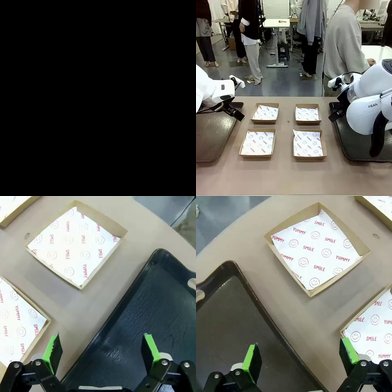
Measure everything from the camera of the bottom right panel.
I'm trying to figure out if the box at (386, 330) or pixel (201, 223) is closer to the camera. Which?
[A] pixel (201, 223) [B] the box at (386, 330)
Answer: B
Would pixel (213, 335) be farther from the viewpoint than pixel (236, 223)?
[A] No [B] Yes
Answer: A
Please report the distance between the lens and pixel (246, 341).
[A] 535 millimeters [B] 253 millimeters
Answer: B
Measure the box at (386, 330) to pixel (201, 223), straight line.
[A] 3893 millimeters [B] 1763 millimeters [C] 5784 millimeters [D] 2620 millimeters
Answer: B
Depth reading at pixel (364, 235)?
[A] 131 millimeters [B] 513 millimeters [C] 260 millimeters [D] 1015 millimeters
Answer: C
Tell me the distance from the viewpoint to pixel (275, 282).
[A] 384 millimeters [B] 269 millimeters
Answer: B
